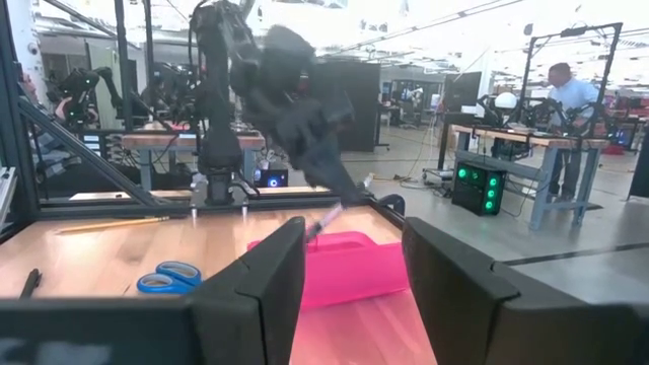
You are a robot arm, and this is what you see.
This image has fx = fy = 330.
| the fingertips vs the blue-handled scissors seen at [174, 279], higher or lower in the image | Higher. |
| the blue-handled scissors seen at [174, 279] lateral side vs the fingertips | Left. |
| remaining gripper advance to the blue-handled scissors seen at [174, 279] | 269mm. |
